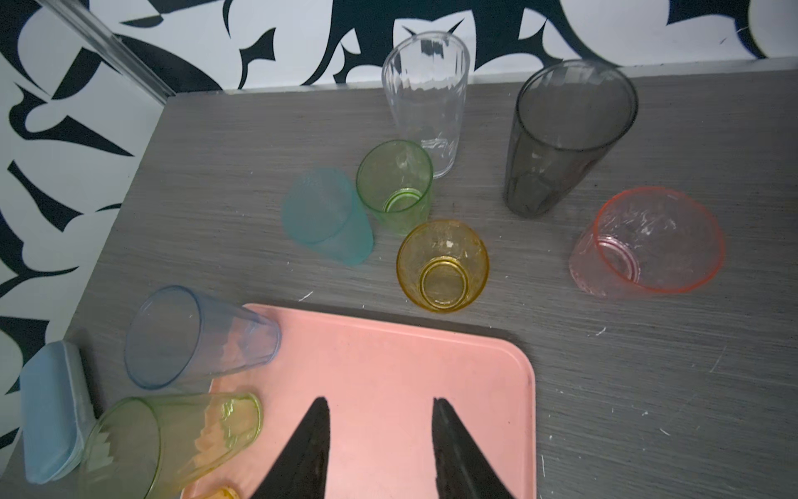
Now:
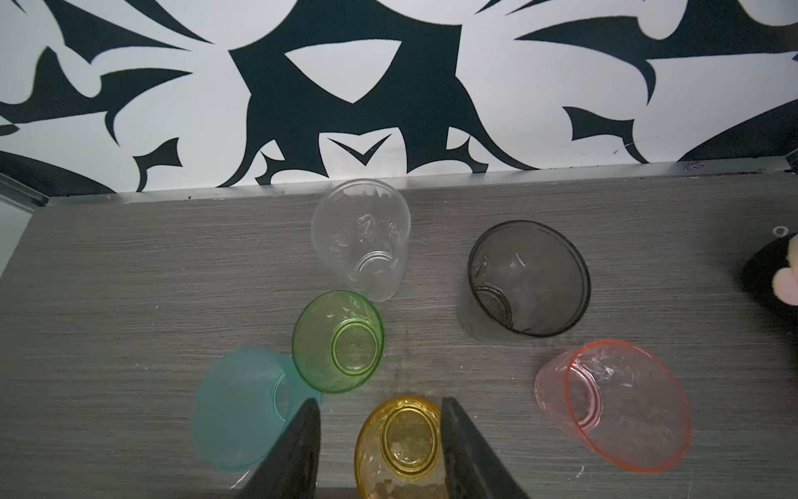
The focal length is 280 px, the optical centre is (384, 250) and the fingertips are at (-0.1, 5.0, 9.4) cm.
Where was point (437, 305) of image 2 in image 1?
[486, 185]
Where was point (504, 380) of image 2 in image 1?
[541, 251]
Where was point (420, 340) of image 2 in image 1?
[465, 212]
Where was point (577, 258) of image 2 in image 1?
[629, 88]
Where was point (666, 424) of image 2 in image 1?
[699, 251]
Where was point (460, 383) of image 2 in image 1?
[496, 249]
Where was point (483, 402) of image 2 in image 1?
[515, 266]
